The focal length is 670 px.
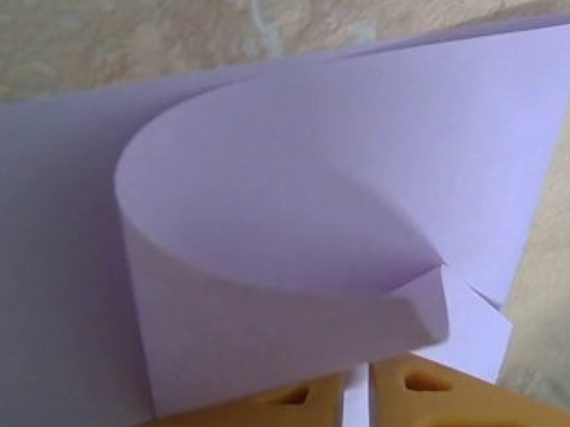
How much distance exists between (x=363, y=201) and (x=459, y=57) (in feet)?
0.070

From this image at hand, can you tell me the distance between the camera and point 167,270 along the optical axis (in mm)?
70

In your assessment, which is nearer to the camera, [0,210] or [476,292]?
[0,210]

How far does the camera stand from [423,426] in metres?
0.072

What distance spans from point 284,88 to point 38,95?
24 millimetres

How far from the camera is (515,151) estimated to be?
0.326 feet

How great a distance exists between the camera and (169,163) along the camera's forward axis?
2.44 inches

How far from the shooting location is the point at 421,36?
0.072 m

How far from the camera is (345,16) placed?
0.210ft

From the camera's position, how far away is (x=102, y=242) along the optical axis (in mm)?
62

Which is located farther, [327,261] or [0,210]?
[327,261]

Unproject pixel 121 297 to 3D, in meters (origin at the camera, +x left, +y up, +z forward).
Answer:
(0.016, -0.008, 0.067)

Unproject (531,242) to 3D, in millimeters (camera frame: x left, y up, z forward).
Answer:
(-45, -5, 119)

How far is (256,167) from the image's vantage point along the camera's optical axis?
2.73 inches

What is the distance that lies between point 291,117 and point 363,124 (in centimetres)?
1.1

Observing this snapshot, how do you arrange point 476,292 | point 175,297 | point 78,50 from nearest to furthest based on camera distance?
1. point 78,50
2. point 175,297
3. point 476,292

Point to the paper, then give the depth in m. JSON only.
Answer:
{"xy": [316, 194], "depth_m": 0.078}

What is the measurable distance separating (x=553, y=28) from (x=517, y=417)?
0.166ft
